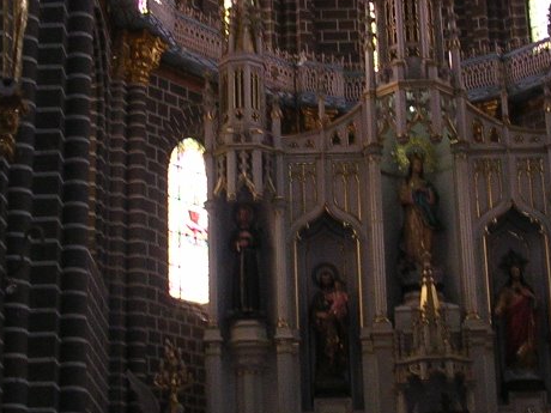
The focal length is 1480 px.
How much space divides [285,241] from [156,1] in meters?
5.01

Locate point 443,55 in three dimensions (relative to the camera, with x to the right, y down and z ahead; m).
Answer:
(2.99, -2.68, 26.16)

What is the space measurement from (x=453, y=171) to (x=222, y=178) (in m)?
3.98

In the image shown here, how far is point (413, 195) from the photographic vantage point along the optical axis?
82.0 ft

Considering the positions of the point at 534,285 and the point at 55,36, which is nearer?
the point at 55,36

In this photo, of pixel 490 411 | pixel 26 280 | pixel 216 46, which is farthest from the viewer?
pixel 216 46

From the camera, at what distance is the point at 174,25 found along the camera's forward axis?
2709 centimetres

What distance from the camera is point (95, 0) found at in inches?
852

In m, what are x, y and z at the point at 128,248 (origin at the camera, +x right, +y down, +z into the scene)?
(-2.50, 0.71, 25.35)

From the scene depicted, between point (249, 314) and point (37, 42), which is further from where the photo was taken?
point (249, 314)

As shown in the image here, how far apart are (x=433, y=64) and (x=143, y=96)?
202 inches

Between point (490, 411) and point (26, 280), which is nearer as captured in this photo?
point (26, 280)

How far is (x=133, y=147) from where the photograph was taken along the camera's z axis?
25.9 m

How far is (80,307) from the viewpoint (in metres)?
17.9

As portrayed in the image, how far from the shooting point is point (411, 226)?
2488 centimetres

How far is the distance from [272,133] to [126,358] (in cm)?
449

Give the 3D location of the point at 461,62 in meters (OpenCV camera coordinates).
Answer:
(3.65, -2.82, 28.87)

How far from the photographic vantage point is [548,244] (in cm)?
2477

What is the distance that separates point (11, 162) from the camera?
16859mm

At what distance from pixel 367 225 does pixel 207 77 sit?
3697 millimetres

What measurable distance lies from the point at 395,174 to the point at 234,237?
3.17m

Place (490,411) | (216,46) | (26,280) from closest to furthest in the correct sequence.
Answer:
(26,280) → (490,411) → (216,46)

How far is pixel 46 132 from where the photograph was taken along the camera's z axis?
18.1 metres
